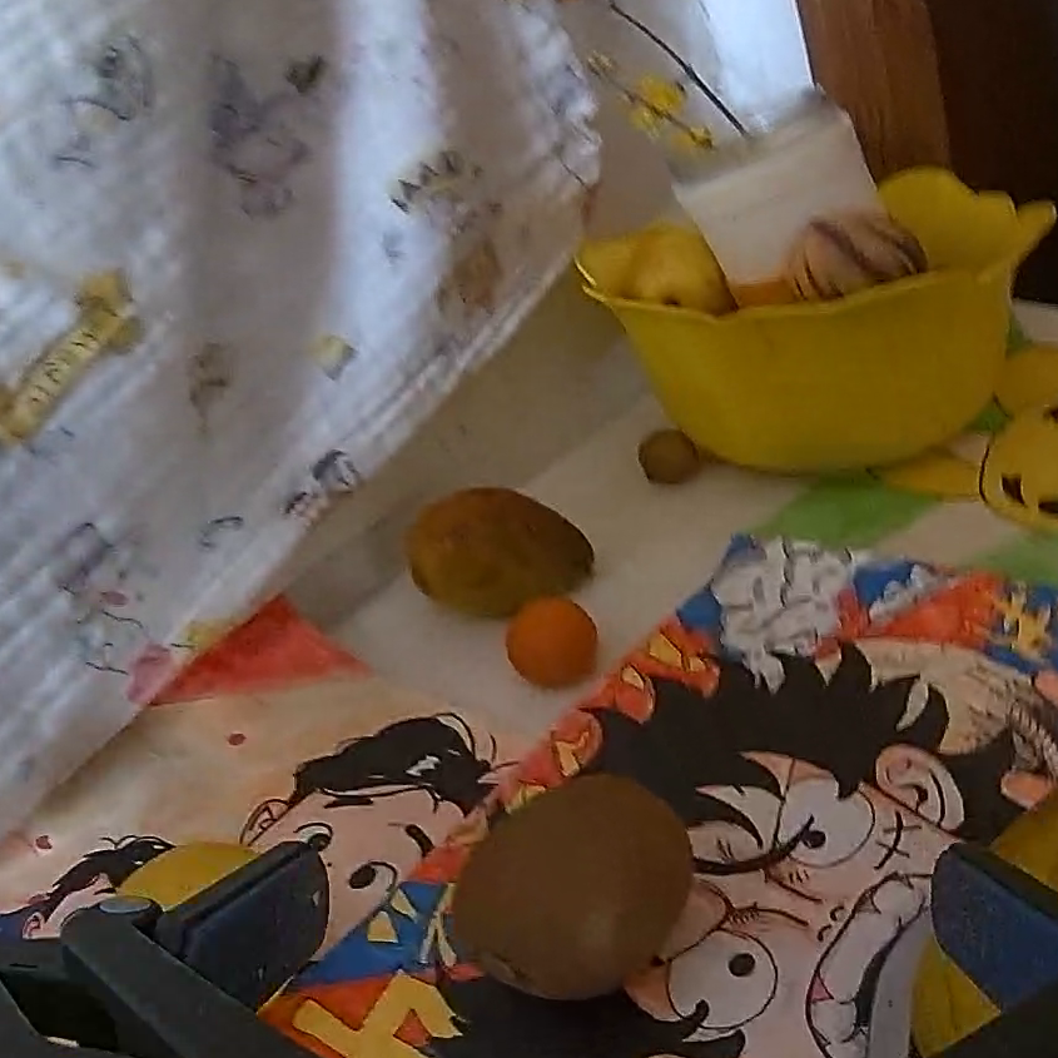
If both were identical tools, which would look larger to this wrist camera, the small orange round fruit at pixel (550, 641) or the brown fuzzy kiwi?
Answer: The brown fuzzy kiwi.
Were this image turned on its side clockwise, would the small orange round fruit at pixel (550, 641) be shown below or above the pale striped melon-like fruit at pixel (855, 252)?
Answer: Above.
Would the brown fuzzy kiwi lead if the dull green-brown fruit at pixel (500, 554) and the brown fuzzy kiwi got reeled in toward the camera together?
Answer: Yes.
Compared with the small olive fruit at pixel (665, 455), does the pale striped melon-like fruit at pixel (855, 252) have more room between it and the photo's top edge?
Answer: No.
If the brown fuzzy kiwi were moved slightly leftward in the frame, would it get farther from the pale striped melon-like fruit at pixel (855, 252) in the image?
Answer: Yes.
